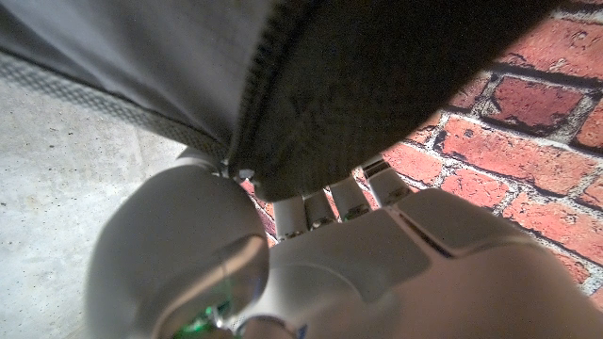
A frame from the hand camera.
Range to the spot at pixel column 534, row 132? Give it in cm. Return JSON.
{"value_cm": 30.9}
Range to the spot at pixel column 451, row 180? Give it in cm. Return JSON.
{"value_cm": 39.1}
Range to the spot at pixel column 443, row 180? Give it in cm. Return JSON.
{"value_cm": 40.0}
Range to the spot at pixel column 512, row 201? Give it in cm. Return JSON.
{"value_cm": 34.8}
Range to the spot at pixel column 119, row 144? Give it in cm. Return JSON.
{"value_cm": 76.9}
